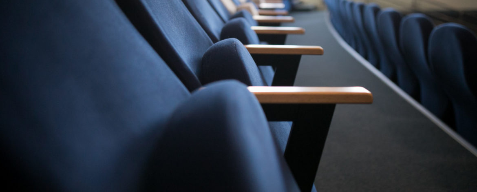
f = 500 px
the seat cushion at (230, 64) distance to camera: 134.5cm
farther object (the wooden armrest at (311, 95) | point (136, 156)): the wooden armrest at (311, 95)
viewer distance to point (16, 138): 83.4cm
